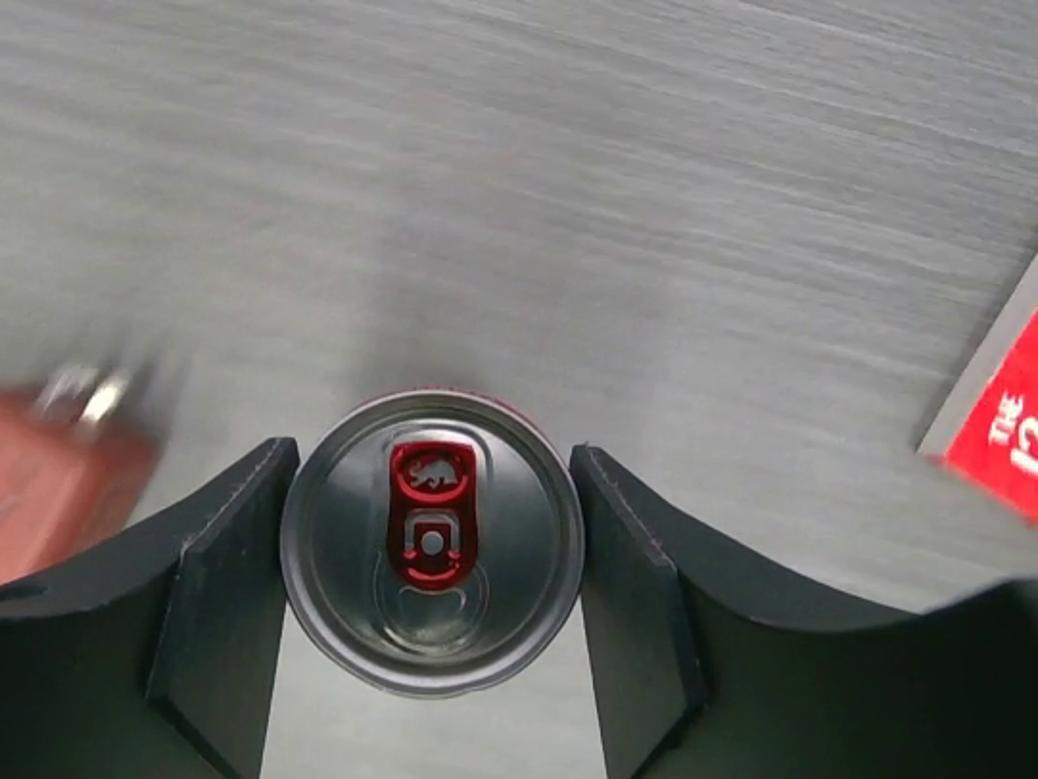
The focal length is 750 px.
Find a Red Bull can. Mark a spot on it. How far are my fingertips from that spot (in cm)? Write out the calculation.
Where the fingertips would meet: pixel (435, 458), depth ≈ 14.9 cm
Red Bull can: pixel (432, 526), depth ≈ 12.4 cm
Ahead = object depth - fingertip depth = 12.4 - 14.9 = -2.5 cm
Right of the fingertips ≈ 0.0 cm
Down from the fingertips ≈ 0.8 cm
Distance = √(ahead² + right² + down²) = √((-2.5)² + 0.0² + 0.8²) = 2.6 cm
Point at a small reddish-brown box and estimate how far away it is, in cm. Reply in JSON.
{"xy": [14, 484], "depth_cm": 23.6}
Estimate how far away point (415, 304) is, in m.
0.298
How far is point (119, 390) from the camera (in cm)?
29.4
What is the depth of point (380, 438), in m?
0.128
